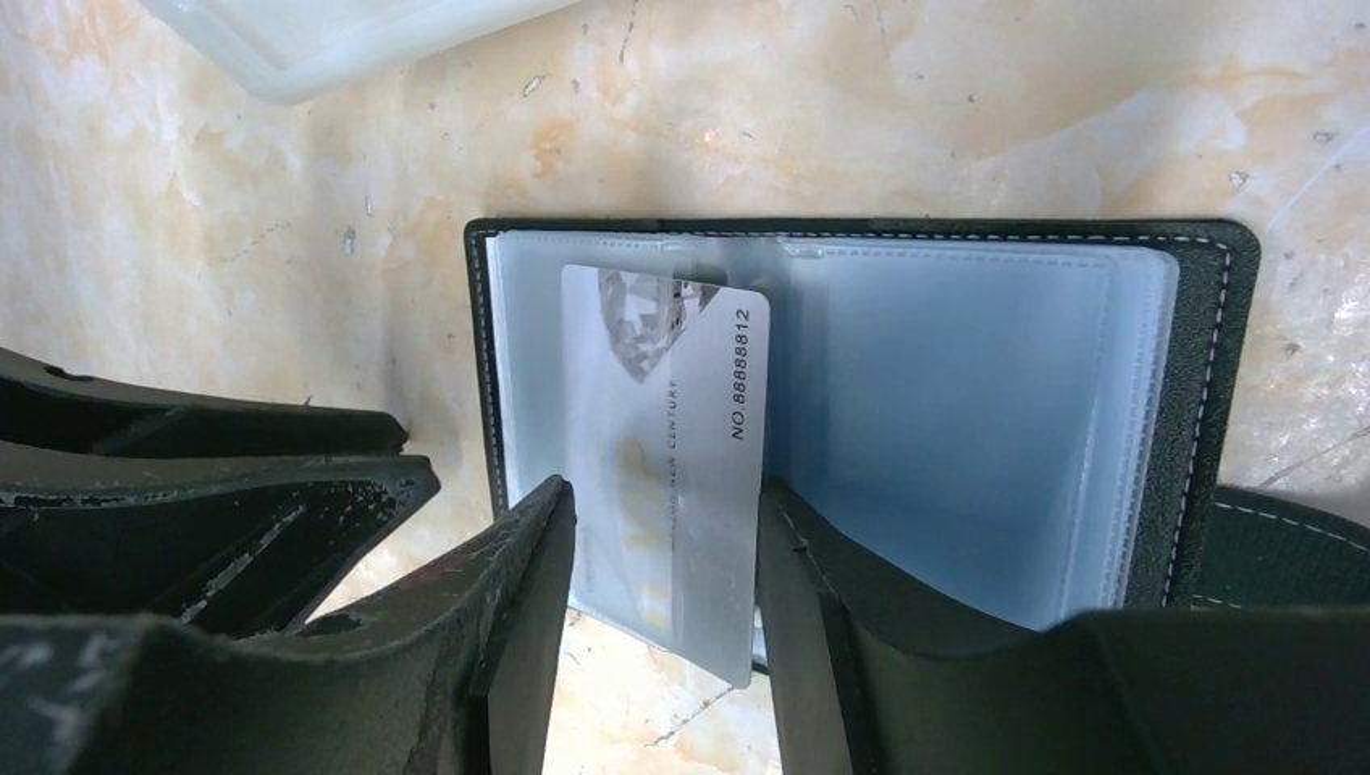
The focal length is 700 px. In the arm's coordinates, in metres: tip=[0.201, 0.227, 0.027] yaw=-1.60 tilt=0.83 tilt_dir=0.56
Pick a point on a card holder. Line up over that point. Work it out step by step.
Card holder: pixel (1005, 351)
Going straight down, the gripper lands at: (681, 480)
Error right in the picture ≈ 0.062 m
Error up in the picture ≈ 0.033 m
Picture right, in the arm's axes = (cos(yaw), sin(yaw)) = (cos(-1.60), sin(-1.60)) = (-0.029, -1.000)
Picture up, in the arm's axes = (-sin(yaw), cos(yaw)) = (1.000, -0.029)
Move = error right · picture right + error up · picture up = 0.062 · (-0.029, -1.000) + 0.033 · (1.000, -0.029) = (0.031, -0.063) m
New position = tip + move = (0.201, 0.227) + (0.031, -0.063) = (0.232, 0.164) m
Distance to move = √(0.031² + (-0.063)²) = 0.070 m
Already lined up (within 0.02 m)? 0.070 ≥ 0.02, so no
